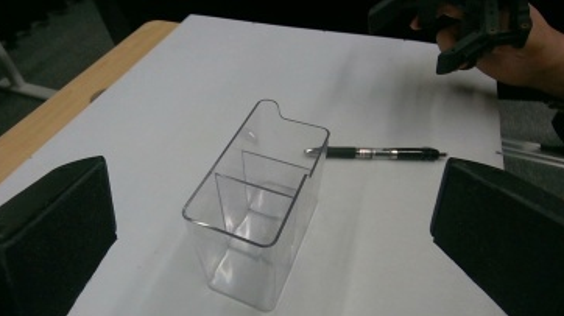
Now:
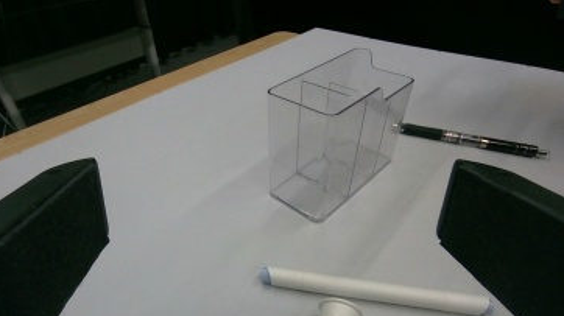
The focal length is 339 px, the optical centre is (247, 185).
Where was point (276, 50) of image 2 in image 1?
[155, 57]
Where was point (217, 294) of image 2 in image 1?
out of view
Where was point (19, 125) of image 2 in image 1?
out of view
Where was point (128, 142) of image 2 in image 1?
hidden
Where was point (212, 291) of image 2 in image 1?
out of view
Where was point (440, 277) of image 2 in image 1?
out of view
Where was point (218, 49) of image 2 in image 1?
[77, 18]
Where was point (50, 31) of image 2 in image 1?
out of view
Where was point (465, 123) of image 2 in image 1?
[371, 129]
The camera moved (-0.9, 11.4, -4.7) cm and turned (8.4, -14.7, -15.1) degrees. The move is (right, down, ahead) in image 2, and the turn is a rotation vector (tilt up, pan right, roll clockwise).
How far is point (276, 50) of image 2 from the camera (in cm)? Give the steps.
Same point in image 1: (155, 57)
Lens distortion: small
Corrected for the turn = (155, 57) rotated by (-8.4, 14.7, 15.1) degrees = (273, 106)
Shift in y = 106 - 50 = 56 px
Pixels from centre = 106 - 185 = -79 px
Depth = (focal length * move down - pixels from centre * move ahead) / shift = (339 * 11.4 - (-79) * (-4.7)) / 56 = (3864.6 - 371.3) / 56 = 3493.3 / 56 = 62.4 cm
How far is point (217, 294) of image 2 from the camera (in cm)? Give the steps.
Same point in image 1: out of view, so can't triangulate
Depth by eye ≈ 24.0 cm
